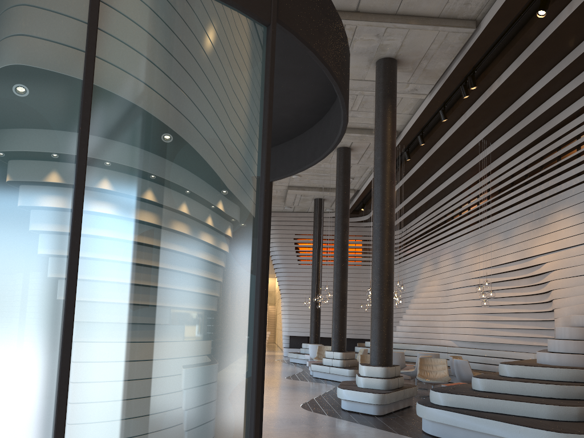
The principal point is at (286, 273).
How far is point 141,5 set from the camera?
5.05 ft

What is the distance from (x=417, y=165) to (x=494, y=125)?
349 centimetres

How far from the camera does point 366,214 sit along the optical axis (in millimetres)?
20445

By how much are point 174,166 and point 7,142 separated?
1.49 feet

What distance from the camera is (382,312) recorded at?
8277 millimetres

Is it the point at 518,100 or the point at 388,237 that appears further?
the point at 518,100

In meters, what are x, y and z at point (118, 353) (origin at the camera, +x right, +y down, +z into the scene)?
(-0.48, 0.23, 1.43)

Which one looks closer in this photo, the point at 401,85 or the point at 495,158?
the point at 401,85

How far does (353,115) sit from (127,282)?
10.9 meters

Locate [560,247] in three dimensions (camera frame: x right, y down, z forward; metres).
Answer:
(5.01, -0.47, 9.16)

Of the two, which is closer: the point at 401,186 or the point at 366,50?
the point at 366,50

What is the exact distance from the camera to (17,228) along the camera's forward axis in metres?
1.35

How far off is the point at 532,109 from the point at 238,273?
32.1ft

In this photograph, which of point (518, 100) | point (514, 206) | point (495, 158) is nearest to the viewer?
point (518, 100)

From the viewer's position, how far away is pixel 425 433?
6446 mm

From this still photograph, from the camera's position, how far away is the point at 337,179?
13099mm

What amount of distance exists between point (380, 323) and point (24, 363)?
288 inches

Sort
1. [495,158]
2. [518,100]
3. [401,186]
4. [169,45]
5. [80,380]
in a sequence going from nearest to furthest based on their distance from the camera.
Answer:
[80,380]
[169,45]
[518,100]
[495,158]
[401,186]

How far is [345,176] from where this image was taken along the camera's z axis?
1304cm

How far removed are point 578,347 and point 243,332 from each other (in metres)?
6.43

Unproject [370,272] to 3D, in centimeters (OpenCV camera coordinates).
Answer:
(352, -4, 2086)

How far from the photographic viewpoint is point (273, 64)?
1.83 m

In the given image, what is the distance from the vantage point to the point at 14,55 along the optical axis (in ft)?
4.54
